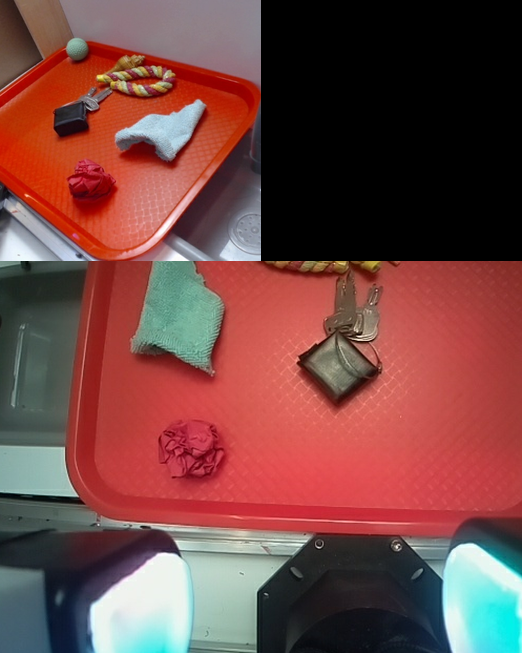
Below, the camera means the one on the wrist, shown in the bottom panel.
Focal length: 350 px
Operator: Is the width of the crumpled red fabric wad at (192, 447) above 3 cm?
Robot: Yep.
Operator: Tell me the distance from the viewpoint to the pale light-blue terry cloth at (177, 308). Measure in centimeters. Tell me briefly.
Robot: 29.9 cm, roughly.
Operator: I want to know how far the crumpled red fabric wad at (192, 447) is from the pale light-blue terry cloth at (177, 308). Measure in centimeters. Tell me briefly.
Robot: About 13.0 cm apart.
